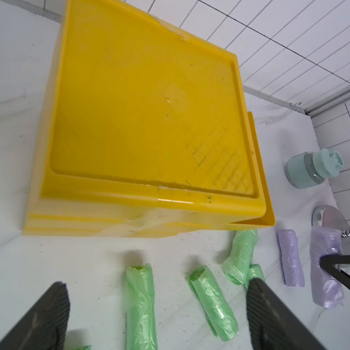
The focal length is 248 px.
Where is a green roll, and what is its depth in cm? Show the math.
Location: (140, 312)
Opposite edges: (125, 315), (154, 313)
Apparent span = sqrt((154 - 125)^2 + (315 - 313)^2) = 29 px
Real span ≈ 3.9 cm
Distance = focal length * real span / apparent span = 248 * 3.9 / 29 = 33.4 cm
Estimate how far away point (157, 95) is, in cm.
22.6
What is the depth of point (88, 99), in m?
0.19
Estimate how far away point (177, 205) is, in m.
0.19
